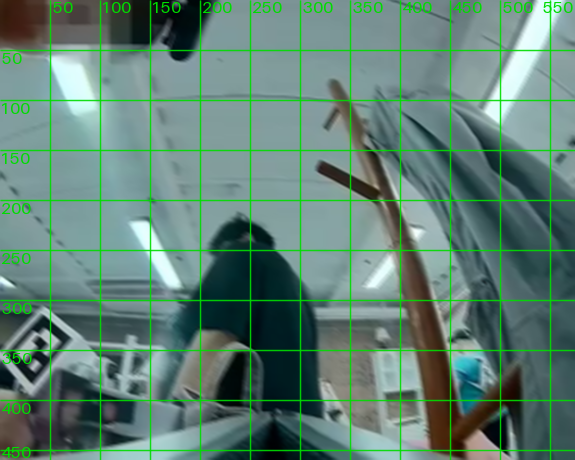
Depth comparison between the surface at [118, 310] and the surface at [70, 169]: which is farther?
I think the surface at [118, 310].
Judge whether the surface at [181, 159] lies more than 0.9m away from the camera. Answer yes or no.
yes
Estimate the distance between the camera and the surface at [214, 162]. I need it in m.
2.07m from the camera.
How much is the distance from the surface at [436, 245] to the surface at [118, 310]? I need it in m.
~4.93m
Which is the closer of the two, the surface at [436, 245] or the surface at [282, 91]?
The surface at [282, 91], by the look of it.
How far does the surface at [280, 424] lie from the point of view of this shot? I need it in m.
It's roughly 0.07m from the lens.
